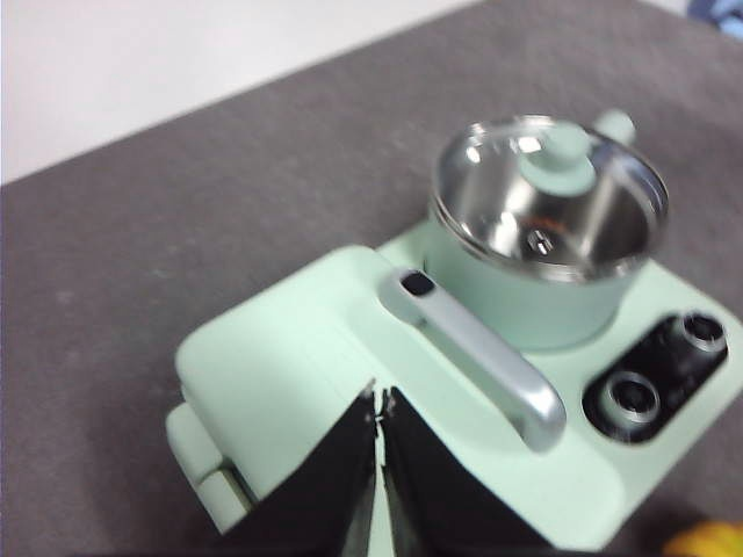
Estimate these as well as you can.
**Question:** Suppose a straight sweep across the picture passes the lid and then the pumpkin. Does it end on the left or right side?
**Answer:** right

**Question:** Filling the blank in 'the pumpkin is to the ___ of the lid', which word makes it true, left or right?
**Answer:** right

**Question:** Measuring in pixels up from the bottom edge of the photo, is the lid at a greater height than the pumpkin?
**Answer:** yes

